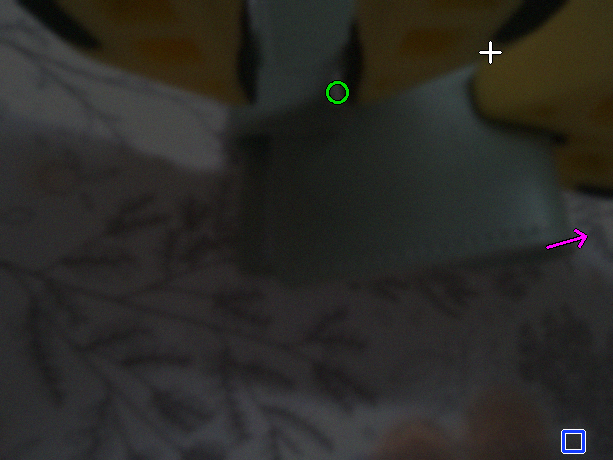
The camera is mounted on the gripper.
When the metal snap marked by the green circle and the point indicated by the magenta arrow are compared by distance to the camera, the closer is the metal snap marked by the green circle.
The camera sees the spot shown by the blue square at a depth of 15 centimeters.
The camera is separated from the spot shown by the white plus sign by 7 centimeters.
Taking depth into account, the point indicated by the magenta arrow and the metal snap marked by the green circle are 16 centimeters apart.
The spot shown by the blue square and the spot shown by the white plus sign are 16 centimeters apart.
